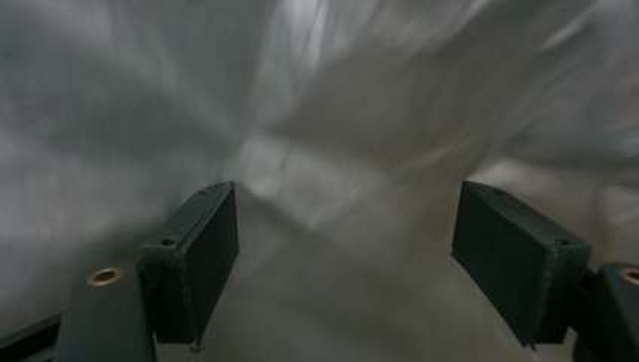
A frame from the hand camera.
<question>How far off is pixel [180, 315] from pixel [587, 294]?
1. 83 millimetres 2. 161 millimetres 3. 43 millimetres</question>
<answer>1</answer>
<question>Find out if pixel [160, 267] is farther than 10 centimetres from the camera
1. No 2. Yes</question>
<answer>1</answer>
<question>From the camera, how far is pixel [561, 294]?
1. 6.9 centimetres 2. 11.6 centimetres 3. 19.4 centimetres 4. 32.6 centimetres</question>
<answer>1</answer>
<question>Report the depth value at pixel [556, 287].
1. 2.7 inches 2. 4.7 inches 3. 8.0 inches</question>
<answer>1</answer>
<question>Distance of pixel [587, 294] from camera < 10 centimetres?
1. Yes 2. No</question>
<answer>1</answer>
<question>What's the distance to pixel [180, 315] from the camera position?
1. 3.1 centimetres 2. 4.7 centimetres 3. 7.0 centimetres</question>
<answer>3</answer>
